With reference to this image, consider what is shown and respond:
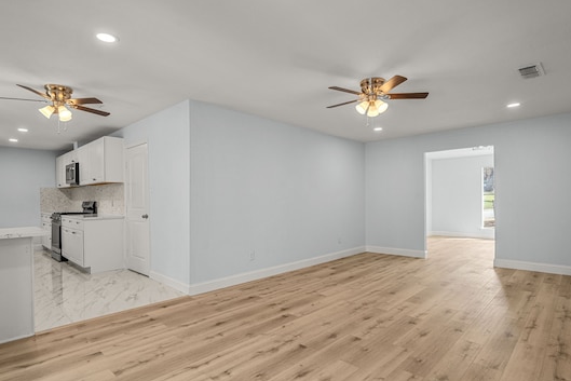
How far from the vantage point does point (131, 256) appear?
5.36 metres

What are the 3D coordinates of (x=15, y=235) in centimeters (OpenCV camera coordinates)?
(-233, 39, 267)

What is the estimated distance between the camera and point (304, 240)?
579 centimetres

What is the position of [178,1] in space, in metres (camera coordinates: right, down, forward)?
(-0.71, -1.25, 2.14)

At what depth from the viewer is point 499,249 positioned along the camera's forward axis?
5.72 meters

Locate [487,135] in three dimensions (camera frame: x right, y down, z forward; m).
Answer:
(3.64, -0.98, 5.91)

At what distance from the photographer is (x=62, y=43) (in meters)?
2.64

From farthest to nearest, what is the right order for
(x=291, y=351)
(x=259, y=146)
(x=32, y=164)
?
(x=32, y=164), (x=259, y=146), (x=291, y=351)

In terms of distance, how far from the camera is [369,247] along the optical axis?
7.39 meters

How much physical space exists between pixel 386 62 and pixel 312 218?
340 centimetres

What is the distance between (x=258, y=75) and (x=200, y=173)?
154cm

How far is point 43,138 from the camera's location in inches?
260

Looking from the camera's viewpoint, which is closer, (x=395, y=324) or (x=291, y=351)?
(x=291, y=351)

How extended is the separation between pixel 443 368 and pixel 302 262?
348 cm

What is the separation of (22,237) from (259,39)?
2.72 metres

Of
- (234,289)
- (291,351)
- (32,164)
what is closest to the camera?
(291,351)

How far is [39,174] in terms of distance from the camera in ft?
26.2

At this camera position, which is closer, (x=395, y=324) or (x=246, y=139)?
(x=395, y=324)

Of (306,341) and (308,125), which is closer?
(306,341)

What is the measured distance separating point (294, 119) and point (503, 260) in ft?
14.5

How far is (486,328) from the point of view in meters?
3.03

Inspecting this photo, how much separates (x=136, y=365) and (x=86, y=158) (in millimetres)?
4920

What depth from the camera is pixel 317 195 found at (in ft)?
20.2
